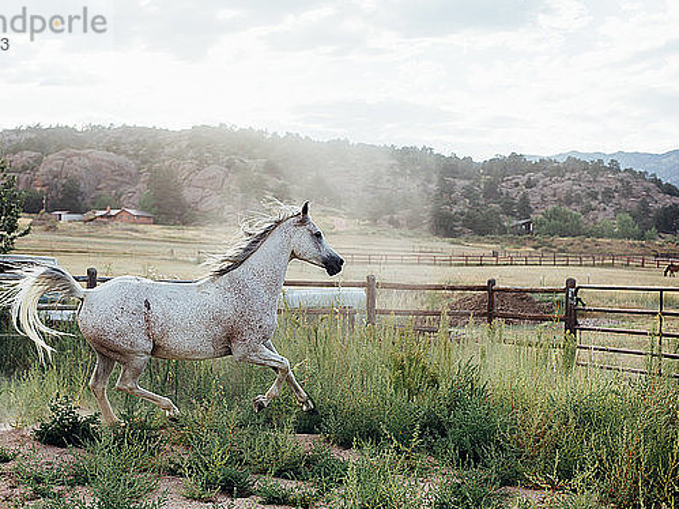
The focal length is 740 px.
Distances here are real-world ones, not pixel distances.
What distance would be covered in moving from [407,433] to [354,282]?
6.49m

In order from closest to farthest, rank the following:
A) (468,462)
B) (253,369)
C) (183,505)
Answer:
(183,505) < (468,462) < (253,369)

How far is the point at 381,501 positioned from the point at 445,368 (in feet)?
9.86

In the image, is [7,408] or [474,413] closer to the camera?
[474,413]

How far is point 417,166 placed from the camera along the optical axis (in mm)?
52386

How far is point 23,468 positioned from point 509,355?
4.71 m

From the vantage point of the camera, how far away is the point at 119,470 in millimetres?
5312

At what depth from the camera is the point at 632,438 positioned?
578 cm

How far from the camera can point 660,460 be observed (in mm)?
5588

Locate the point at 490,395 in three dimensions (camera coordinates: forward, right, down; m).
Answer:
(7.26, 1.46, 1.37)

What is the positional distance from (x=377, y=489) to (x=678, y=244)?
4341cm

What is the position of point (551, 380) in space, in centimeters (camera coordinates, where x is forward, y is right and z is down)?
(725, 205, 122)

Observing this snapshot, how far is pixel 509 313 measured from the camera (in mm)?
12998

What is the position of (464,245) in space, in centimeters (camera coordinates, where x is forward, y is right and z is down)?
(4094, 686, -49)

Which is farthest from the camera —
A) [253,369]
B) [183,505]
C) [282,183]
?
[282,183]

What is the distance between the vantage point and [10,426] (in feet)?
24.4

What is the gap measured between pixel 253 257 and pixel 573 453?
10.1 feet

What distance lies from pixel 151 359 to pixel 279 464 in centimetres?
354

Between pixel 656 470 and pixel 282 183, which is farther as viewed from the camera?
pixel 282 183

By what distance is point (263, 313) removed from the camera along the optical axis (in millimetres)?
6450

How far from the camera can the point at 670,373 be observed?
263 inches

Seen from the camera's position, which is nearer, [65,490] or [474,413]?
[65,490]

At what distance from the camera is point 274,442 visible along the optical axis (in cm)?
599
